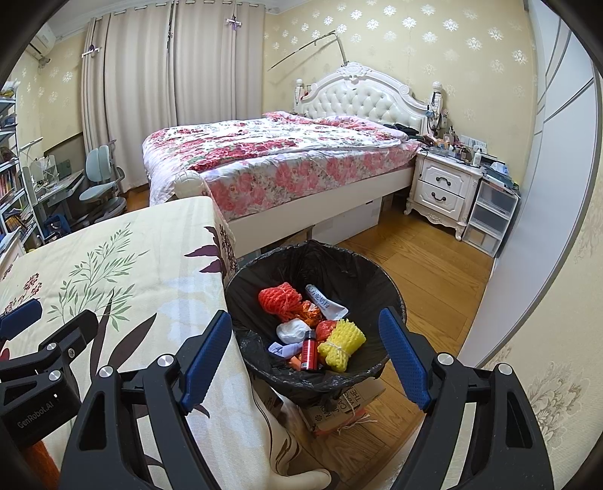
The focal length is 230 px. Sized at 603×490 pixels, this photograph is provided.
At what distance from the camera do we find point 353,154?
1062 millimetres

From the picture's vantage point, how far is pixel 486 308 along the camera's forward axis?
2.530 ft

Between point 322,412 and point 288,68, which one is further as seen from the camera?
point 288,68

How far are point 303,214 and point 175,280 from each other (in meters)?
0.829

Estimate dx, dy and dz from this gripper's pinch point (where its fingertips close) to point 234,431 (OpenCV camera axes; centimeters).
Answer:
(-5.4, 9.7, 0.1)

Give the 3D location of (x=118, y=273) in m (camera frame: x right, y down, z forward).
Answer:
(-0.262, 0.028, 0.247)

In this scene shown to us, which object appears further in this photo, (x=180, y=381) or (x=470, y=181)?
(x=470, y=181)

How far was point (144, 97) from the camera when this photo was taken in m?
1.727

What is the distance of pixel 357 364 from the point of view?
0.899 ft

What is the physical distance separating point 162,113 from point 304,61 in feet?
6.280

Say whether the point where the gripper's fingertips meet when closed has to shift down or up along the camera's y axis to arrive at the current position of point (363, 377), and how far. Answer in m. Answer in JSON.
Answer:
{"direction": "down", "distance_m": 0.100}

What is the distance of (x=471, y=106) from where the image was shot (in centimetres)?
126.2

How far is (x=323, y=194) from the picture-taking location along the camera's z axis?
1064 mm

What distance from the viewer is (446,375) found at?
60mm

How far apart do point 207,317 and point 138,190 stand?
3.000 m

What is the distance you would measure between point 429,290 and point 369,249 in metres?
0.452

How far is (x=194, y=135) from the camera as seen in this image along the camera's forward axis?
4.705 ft

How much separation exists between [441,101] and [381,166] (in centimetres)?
104.8

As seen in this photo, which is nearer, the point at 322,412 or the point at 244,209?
the point at 322,412

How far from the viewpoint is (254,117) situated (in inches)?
113.11

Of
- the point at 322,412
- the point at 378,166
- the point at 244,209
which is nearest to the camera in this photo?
the point at 322,412

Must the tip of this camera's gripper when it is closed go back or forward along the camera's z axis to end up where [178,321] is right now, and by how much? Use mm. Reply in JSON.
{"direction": "forward", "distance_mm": 75}

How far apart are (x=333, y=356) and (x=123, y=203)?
2570 mm

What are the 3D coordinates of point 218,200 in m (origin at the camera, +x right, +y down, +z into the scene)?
(-0.288, -0.178, 0.723)

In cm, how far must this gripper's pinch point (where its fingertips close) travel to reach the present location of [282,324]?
25.2

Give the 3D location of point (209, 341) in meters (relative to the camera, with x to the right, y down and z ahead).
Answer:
(-0.039, 0.036, 0.085)

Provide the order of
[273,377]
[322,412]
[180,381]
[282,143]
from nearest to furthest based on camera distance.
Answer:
[180,381] → [273,377] → [322,412] → [282,143]
